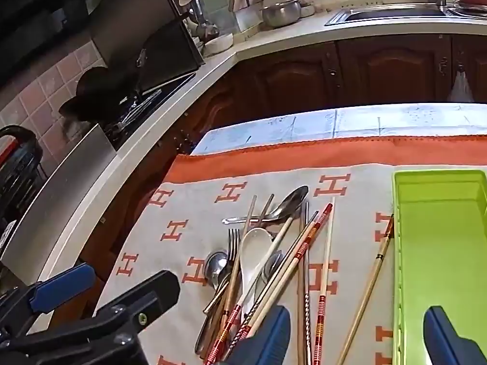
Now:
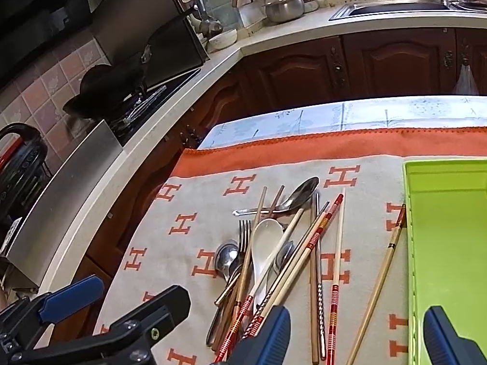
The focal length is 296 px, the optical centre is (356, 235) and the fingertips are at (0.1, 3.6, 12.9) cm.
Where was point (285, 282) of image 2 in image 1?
[272, 292]
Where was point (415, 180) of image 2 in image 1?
[405, 190]
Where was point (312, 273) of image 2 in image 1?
[300, 283]
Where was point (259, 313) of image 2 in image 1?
[247, 323]
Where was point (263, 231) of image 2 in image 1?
[252, 240]
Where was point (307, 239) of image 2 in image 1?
[295, 248]
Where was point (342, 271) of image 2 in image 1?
[330, 282]
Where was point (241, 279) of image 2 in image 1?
[230, 287]
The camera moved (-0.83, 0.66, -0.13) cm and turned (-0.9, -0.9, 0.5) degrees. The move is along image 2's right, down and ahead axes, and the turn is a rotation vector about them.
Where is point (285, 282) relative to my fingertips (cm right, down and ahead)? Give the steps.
In image 1: (272, 292)
Lens distortion: small
With the camera's turn undone = (272, 292) rotated by (0.9, 0.9, -0.5) degrees = (278, 288)
Shift in x = 278 − 285 = -7 px, too small to triangulate
Estimated depth ≈ 31.3 cm
Right of the camera ≈ -7.8 cm
Down from the camera ≈ 5.2 cm
Offset = (right, down, depth) − fingertips = (-7.8, 5.2, 31.3) − (0.1, 3.6, 12.9) = (-7.9, 1.6, 18.4) cm
Between the fingers? no
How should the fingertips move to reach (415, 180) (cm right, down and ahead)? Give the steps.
In image 1: (405, 190)
Lens distortion: small
With the camera's turn undone = (405, 190) rotated by (0.9, 0.9, -0.5) degrees = (410, 185)
Shift in x = 410 − 415 = -5 px, too small to triangulate
Estimated depth ≈ 36.6 cm
Right of the camera ≈ 7.5 cm
Down from the camera ≈ -7.0 cm
Offset = (right, down, depth) − fingertips = (7.5, -7.0, 36.6) − (0.1, 3.6, 12.9) = (7.4, -10.6, 23.7) cm
Between the fingers? no
